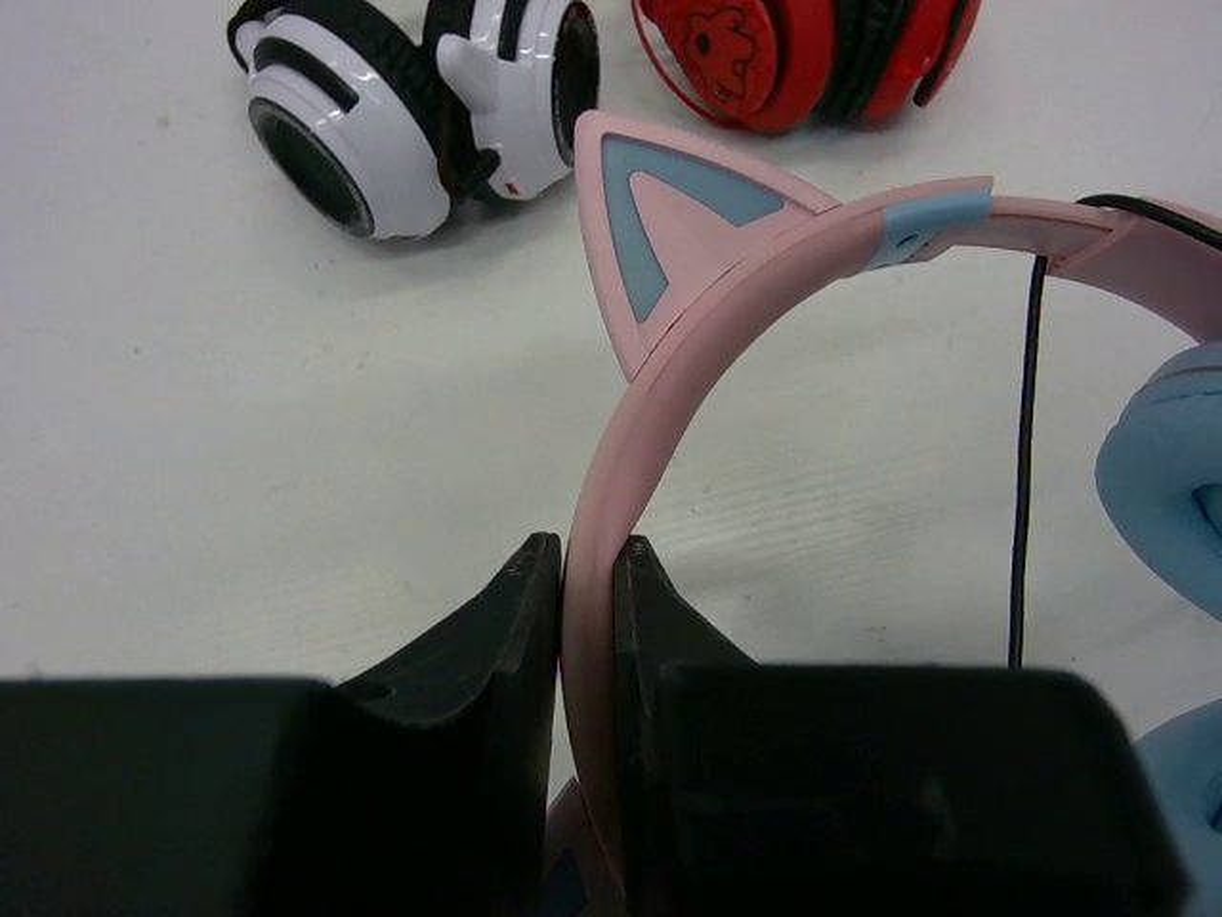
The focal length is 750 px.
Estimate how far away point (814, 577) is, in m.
0.303
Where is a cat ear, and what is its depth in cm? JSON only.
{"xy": [673, 205], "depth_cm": 13.5}
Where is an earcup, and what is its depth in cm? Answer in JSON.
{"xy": [1159, 457], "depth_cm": 15.5}
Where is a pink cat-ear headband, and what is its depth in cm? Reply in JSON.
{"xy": [707, 239], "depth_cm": 13.5}
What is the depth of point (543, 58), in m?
0.286
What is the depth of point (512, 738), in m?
0.079
